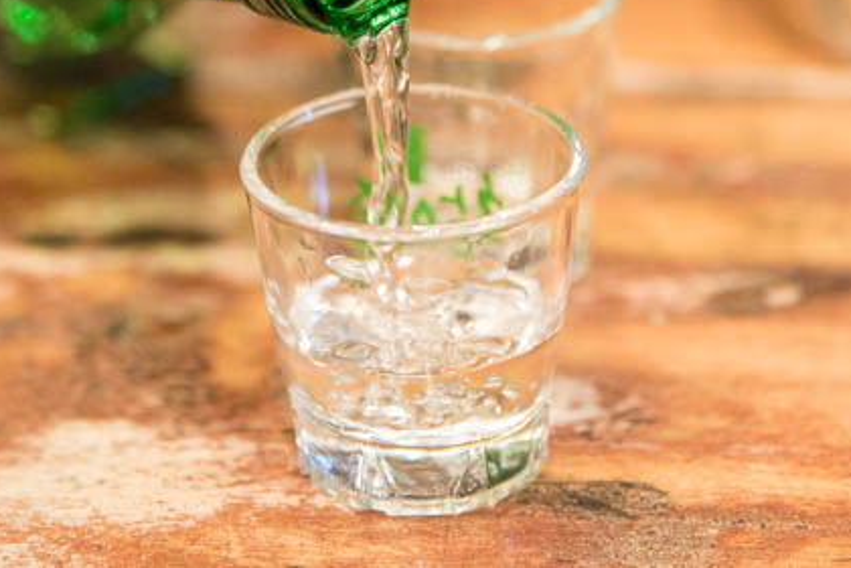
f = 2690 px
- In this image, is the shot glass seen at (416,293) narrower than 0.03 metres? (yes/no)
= No.
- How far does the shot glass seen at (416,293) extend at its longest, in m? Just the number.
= 0.065
